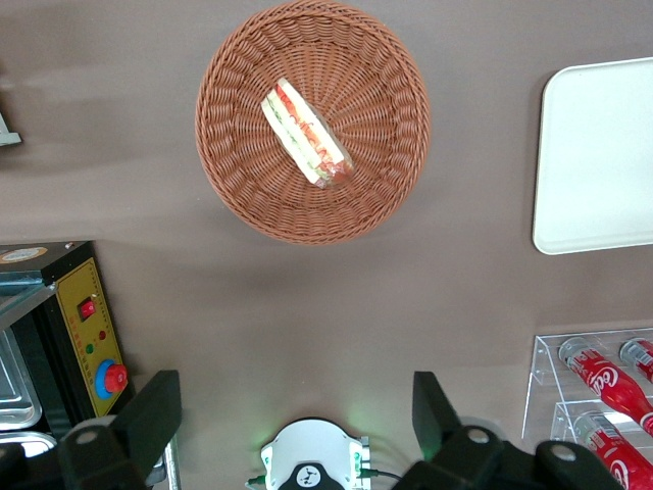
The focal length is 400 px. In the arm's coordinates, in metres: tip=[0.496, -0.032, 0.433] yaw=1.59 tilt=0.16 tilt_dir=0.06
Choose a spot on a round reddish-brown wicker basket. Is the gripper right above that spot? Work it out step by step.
Round reddish-brown wicker basket: pixel (245, 195)
Going straight down, the gripper lands at: (316, 193)
Offset right in the picture ≈ -0.097 m
Offset up in the picture ≈ 0.002 m
Picture right, in the arm's axes = (cos(yaw), sin(yaw)) = (cos(1.59), sin(1.59)) = (-0.019, 1.000)
Picture up, in the arm's axes = (-sin(yaw), cos(yaw)) = (-1.000, -0.019)
Move = offset right × picture right + offset up × picture up = -0.097 × (-0.019, 1.000) + 0.002 × (-1.000, -0.019) = (0.000, -0.097) m
Target = tip + move = (0.496, -0.032) + (0.000, -0.097) = (0.496, -0.129) m
Distance to move = √(0.000² + (-0.097)²) = 0.097 m
Lined up (within 0.02 m)? 0.097 ≥ 0.02, so no
